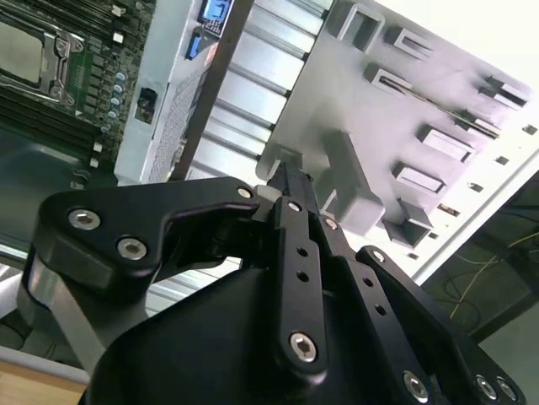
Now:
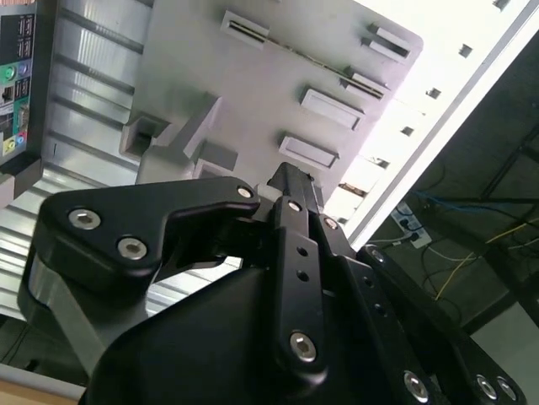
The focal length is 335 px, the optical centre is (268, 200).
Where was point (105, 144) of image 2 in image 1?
[237, 171]
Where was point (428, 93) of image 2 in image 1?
[524, 129]
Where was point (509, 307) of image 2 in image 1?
[529, 308]
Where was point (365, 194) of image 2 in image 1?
[457, 213]
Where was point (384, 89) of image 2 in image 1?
[497, 130]
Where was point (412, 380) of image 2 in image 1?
on the gripper
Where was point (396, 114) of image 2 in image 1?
[496, 147]
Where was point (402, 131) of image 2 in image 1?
[498, 160]
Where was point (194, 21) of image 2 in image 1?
[340, 73]
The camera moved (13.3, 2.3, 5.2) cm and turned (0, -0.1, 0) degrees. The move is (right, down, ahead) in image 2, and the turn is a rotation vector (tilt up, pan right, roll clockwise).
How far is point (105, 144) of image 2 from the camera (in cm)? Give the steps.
Same point in image 1: (237, 171)
Lens distortion: small
Without the rotation = (237, 171) rotated by (0, 0.1, 0) degrees = (238, 171)
Parallax in x = 238 - 105 = 133 px
Pixels from centre = 238 - 268 = -30 px
Depth = (focal length * move right - pixels from centre * move ahead) / parallax = (335 * 13.3 - (-30) * 5.2) / 133 = (4455.5 - (-156)) / 133 = 4611.5 / 133 = 34.7 cm
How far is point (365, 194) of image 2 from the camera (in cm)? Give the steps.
Same point in image 1: (457, 213)
Lens distortion: small
Without the rotation = (457, 213) rotated by (0, 0.1, 0) degrees = (458, 213)
Parallax in x = 458 - 365 = 93 px
Pixels from centre = 458 - 268 = 190 px
Depth = (focal length * move right - pixels from centre * move ahead) / parallax = (335 * 13.3 - 190 * 5.2) / 93 = (4455.5 - 988) / 93 = 3467.5 / 93 = 37.3 cm
